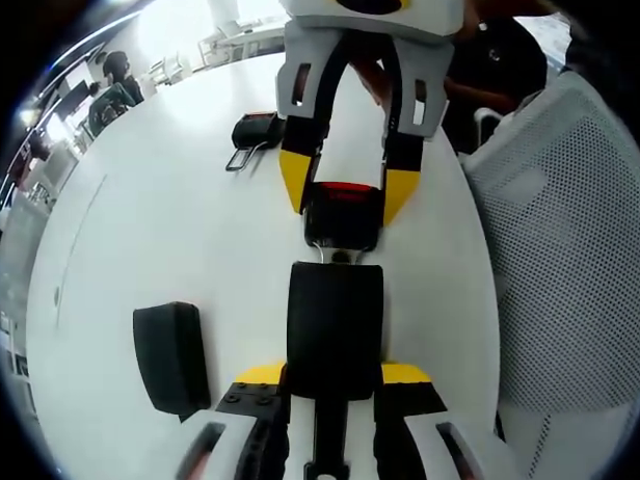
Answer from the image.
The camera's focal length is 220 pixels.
Could you figure out which of the point at (x=432, y=344) and the point at (x=435, y=263) is farther away? -> the point at (x=435, y=263)
what is distance of the point at (x=159, y=264) to the camera -> 15.6 cm
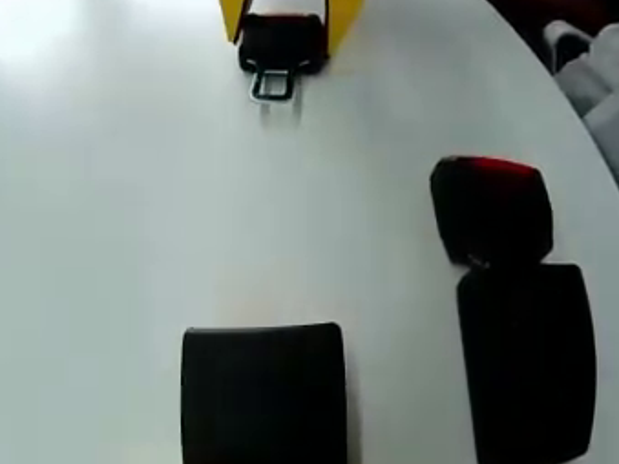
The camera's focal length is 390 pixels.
Could you figure out which of the point at (x=159, y=380) and the point at (x=422, y=2) is farther away? -> the point at (x=422, y=2)
what is distance of the point at (x=464, y=154) to the camera -> 19.8 cm
